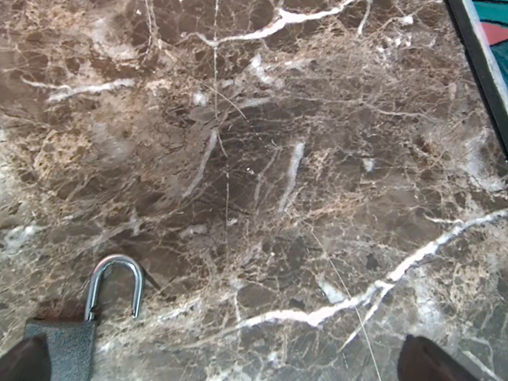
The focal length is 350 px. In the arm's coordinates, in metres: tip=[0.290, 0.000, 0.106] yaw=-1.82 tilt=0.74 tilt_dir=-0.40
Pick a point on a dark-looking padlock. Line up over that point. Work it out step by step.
Dark-looking padlock: pixel (67, 337)
Spot straight below the gripper: (193, 308)
Offset right in the picture ≈ -0.060 m
Offset up in the picture ≈ -0.009 m
Picture right, in the arm's axes = (cos(yaw), sin(yaw)) = (cos(-1.82), sin(-1.82)) = (-0.247, -0.969)
Picture up, in the arm's axes = (-sin(yaw), cos(yaw)) = (0.969, -0.247)
Move = offset right · picture right + offset up · picture up = -0.060 · (-0.247, -0.969) + (-0.009) · (0.969, -0.247) = (0.006, 0.060) m
Goal = tip + move = (0.290, 0.000) + (0.006, 0.060) = (0.296, 0.060) m
Distance to move = √(0.006² + 0.060²) = 0.060 m
Lined up already (within 0.02 m)? 0.060 ≥ 0.02, so no
